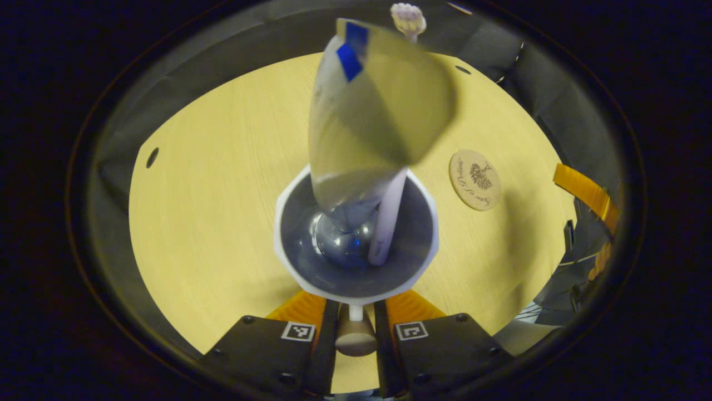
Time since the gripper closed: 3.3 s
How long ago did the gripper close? 3.3 s
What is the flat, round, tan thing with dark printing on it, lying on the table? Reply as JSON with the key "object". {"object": "coaster"}
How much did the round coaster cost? Can't tell from the photo.
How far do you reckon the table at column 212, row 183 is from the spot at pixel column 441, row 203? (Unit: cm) approx 31.6 centimeters
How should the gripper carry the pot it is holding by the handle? Grip firmly and keep it level.
